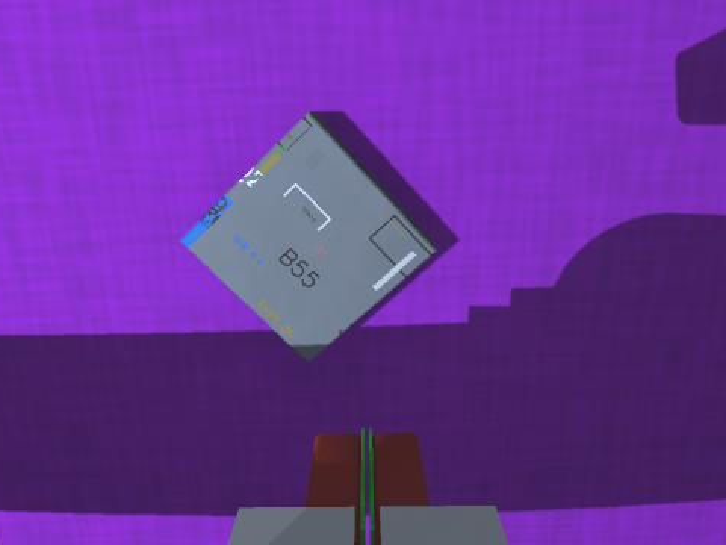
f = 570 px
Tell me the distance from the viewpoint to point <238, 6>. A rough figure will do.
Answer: Close to 22 cm.
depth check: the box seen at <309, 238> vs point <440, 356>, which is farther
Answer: Point <440, 356> lies farther out.
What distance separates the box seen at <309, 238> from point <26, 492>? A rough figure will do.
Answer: 20 cm or so.
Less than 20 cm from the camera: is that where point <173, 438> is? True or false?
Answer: false
